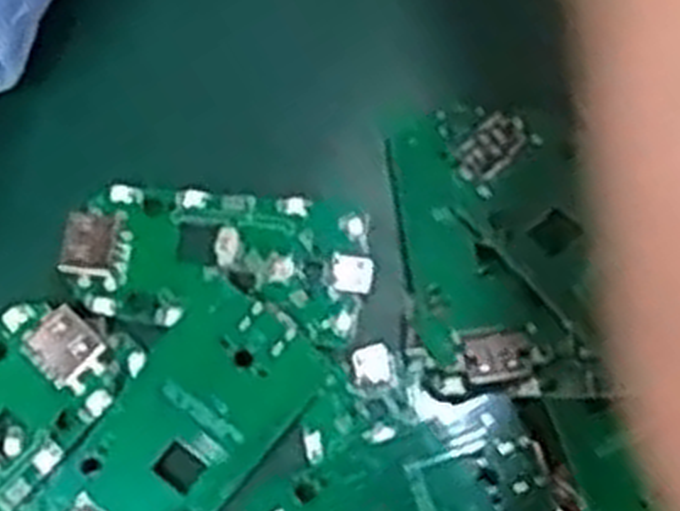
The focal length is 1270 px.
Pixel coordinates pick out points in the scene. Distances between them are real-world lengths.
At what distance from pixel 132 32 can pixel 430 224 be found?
8.6cm

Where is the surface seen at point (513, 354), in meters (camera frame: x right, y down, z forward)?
(0.035, 0.020, 0.252)

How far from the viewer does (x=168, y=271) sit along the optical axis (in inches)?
10.69

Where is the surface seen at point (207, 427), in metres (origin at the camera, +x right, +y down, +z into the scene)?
(-0.027, 0.035, 0.257)

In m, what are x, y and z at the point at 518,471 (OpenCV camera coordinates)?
(0.036, 0.044, 0.254)

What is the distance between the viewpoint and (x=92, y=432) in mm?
260

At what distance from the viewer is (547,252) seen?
25.7cm

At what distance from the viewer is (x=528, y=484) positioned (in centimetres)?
25.3

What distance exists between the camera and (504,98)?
0.894 feet

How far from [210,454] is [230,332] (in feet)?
0.08

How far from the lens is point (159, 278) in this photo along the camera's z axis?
0.889ft

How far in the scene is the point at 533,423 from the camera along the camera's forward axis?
256 mm

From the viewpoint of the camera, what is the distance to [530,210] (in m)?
0.26

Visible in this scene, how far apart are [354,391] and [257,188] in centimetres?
5.0

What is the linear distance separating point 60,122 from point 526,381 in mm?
118

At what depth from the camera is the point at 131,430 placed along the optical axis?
0.26 metres

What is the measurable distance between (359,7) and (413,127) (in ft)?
0.12
